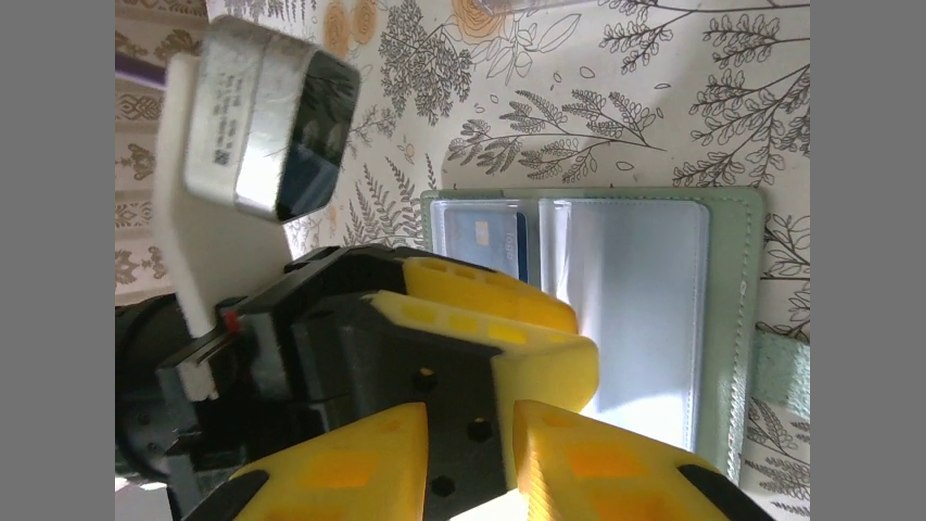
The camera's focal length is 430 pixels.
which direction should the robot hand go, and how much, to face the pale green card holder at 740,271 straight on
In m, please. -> right by 0.078 metres, up by 0.018 metres
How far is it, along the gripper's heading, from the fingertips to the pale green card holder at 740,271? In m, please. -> 0.038 metres
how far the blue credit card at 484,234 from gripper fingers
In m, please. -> 0.111 metres
